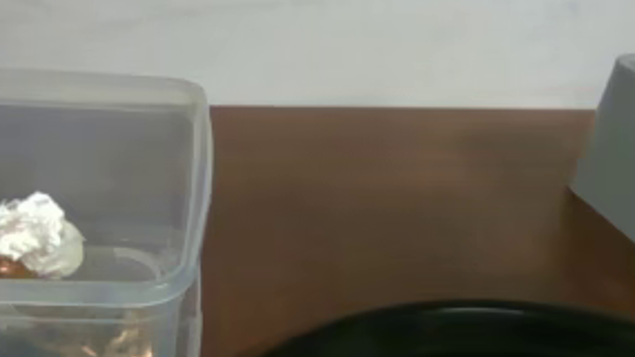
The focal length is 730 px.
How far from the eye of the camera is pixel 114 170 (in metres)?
0.40

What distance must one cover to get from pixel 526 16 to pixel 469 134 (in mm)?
122

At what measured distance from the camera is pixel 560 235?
19.67 inches

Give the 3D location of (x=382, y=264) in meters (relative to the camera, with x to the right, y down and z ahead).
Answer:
(0.039, 0.053, 0.445)

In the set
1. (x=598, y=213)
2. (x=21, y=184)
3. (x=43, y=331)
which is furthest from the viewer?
(x=598, y=213)

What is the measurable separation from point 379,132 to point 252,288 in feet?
0.82

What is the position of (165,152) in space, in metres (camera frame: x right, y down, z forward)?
(-0.083, -0.014, 0.391)

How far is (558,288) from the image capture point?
0.44m

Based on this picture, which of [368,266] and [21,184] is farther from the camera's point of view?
[368,266]

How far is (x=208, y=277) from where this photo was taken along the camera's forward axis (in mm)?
412

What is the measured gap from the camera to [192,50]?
60.2cm

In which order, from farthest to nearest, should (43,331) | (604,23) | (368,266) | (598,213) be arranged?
(604,23) → (598,213) → (368,266) → (43,331)

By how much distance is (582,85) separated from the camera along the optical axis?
70.6cm

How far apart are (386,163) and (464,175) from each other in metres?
0.06

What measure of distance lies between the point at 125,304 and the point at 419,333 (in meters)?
0.18

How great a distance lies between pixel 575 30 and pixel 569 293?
32.3 centimetres

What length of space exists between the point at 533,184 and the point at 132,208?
31.2 centimetres

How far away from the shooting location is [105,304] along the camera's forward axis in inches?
8.73

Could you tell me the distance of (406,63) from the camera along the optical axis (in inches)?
25.70

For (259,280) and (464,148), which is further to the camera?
(464,148)

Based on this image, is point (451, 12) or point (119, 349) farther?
point (451, 12)

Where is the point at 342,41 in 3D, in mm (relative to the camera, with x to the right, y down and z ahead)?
(20, -117, 628)

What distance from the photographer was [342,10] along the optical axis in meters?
0.62
